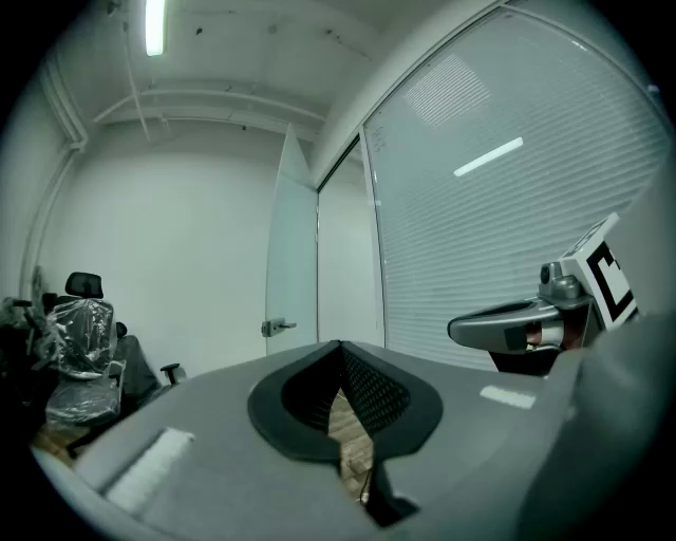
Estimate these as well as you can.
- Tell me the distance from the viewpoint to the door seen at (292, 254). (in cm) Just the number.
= 91.7
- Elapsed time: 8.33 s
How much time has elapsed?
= 8.33 seconds
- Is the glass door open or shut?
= It's open.
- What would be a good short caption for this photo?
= A gripper's-eye view of an office with an open glass door.
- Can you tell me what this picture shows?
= A fisheye view past a grey gripper into a white-walled room, with a glass door standing open, a large glass panel with blinds, and plastic-wrapped office chairs on the left.
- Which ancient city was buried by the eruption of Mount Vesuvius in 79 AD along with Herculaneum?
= Pompeii
